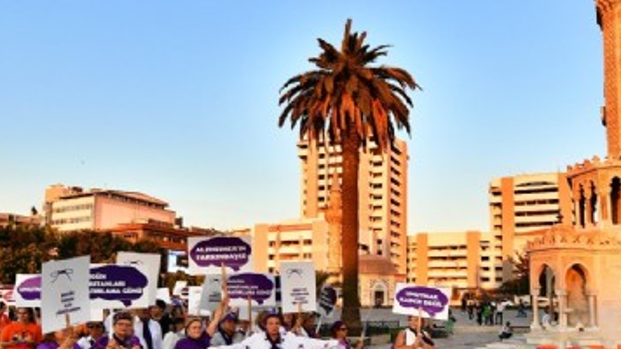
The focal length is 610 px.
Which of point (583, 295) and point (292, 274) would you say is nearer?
point (292, 274)

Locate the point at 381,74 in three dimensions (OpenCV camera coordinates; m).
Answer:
(3.56, -5.15, 32.40)

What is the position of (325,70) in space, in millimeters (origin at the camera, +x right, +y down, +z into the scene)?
(682, -5314, 32045)

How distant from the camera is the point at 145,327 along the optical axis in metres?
11.1

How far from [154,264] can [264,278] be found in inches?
101

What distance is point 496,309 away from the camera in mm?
63737

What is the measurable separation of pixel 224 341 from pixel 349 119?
21.1 metres

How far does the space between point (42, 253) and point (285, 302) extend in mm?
42274

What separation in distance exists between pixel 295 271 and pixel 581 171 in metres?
25.2

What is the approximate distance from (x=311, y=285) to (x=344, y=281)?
1707 cm

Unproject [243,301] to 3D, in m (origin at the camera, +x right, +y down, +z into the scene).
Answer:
(-1.53, 2.85, 13.63)

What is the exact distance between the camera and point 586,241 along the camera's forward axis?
31.2 metres

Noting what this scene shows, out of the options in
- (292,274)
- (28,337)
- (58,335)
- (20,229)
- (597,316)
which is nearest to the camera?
(58,335)

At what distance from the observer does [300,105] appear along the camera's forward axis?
32.4m

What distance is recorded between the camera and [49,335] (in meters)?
8.73

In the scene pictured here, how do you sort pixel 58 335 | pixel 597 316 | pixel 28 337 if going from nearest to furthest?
pixel 58 335
pixel 28 337
pixel 597 316

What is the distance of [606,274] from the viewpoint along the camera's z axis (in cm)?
3086

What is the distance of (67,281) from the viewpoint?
26.5ft

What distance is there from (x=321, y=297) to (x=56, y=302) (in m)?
15.0

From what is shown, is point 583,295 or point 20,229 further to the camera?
point 20,229

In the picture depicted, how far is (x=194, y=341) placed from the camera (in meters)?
9.16

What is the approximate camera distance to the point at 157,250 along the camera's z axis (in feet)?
256

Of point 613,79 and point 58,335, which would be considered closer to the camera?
point 58,335
